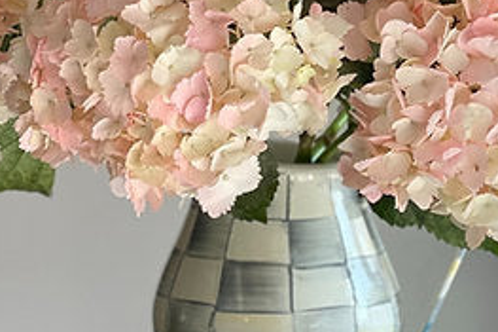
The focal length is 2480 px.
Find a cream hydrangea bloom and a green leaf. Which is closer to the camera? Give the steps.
Cream hydrangea bloom: pixel (175, 71), depth: about 148.4 cm
Green leaf: pixel (428, 224), depth: about 163.2 cm
Compare the depths: 148.4 < 163.2
Answer: cream hydrangea bloom
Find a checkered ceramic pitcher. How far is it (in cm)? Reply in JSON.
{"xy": [281, 308], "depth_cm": 166.2}
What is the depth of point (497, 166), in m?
1.483
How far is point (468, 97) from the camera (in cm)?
148.9
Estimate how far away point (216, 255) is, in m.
1.687
